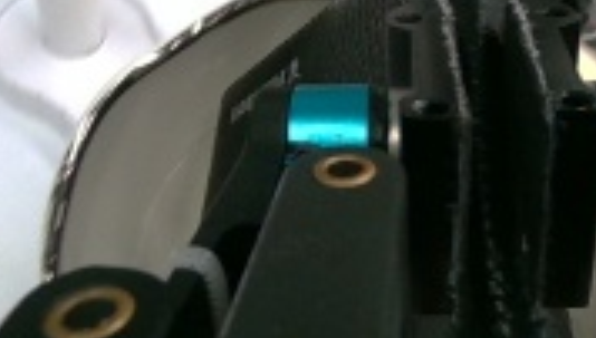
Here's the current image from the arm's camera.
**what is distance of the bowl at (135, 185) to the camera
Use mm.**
185

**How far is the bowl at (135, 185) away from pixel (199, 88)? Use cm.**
2.8

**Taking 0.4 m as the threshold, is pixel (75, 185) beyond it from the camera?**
no

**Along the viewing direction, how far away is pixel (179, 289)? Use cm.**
6.7

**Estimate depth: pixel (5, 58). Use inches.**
10.6

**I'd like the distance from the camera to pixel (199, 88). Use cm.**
18.9

